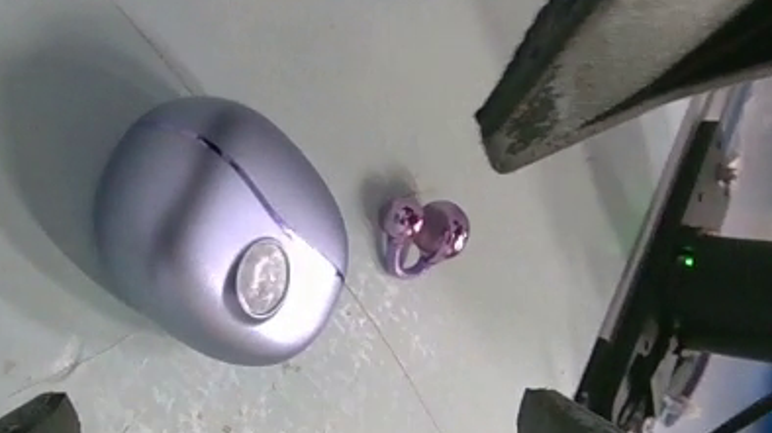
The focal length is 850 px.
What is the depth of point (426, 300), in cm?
27.3
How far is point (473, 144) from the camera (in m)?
0.283
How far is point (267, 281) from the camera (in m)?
0.169
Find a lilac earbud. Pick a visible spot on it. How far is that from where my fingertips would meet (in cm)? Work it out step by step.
Where the fingertips would meet: pixel (295, 413), depth ~ 14.9 cm
Lilac earbud: pixel (428, 226), depth ~ 25.3 cm
Forward = object depth - fingertip depth = 25.3 - 14.9 = 10.4 cm
Right of the fingertips ~ 3.9 cm
Down from the fingertips ~ -4.2 cm
Straight-line distance = sqrt(forward**2 + right**2 + down**2) = sqrt(10.4**2 + 3.9**2 + (-4.2)**2) = 11.9 cm
